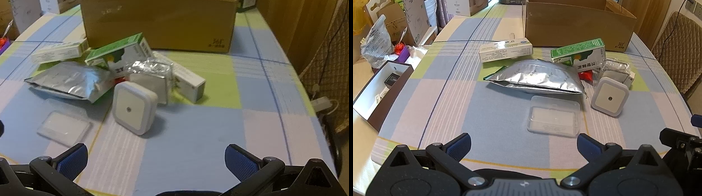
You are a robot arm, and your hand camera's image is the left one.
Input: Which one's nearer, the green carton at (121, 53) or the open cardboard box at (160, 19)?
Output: The green carton, it seems.
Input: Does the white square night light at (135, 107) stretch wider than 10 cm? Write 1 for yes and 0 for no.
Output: 0
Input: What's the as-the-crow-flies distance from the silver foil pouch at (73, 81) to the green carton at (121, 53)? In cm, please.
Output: Estimated: 9 cm.
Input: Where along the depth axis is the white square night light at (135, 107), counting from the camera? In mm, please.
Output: Somewhere near 292 mm.
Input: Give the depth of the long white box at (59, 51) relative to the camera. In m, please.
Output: 0.40 m from the camera.
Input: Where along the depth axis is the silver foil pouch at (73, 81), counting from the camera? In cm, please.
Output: Maybe 32 cm.
